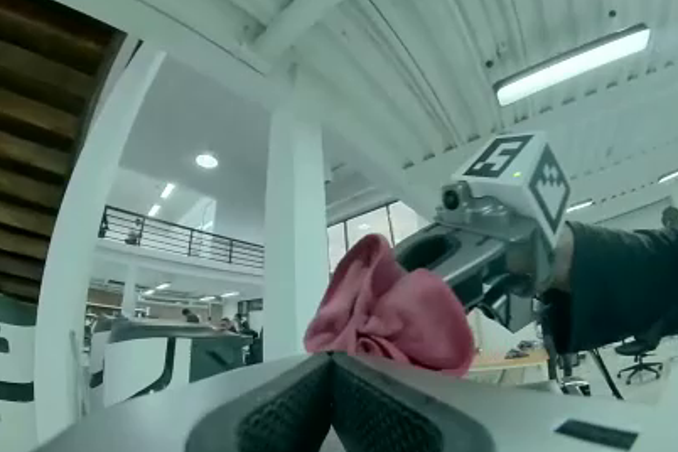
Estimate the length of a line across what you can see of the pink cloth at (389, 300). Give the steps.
True size ≈ 9.4 cm
Opposite edges: (328, 291), (463, 312)
Size in pixels = √((463 - 328)² + (312 - 291)²) = 137 px
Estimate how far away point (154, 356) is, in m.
0.956
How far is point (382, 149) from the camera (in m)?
2.366
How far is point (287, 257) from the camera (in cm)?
115.7
